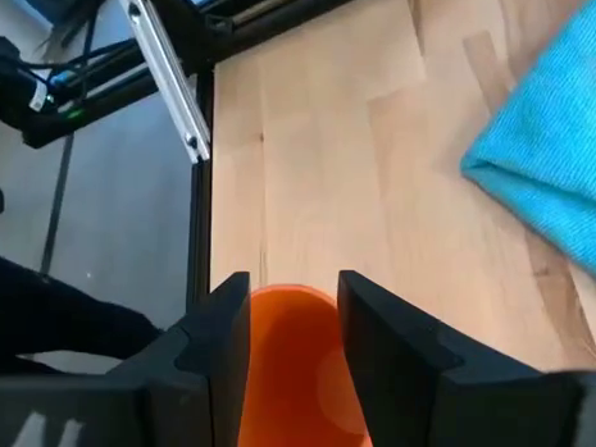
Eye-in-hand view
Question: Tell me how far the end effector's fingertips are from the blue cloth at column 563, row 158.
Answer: From the end effector fingertips to the blue cloth at column 563, row 158 it is 190 millimeters.

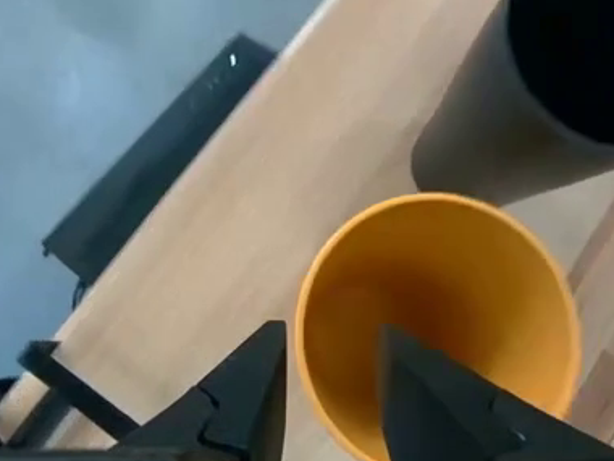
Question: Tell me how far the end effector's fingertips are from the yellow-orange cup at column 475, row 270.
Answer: From the end effector fingertips to the yellow-orange cup at column 475, row 270 it is 84 millimeters.

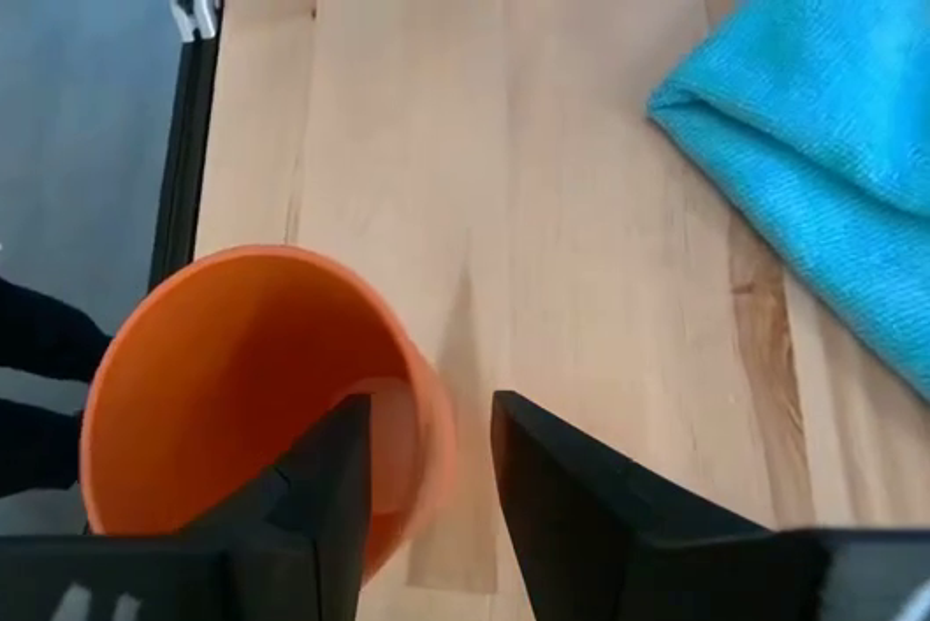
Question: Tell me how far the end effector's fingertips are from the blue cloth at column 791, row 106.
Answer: From the end effector fingertips to the blue cloth at column 791, row 106 it is 166 millimeters.

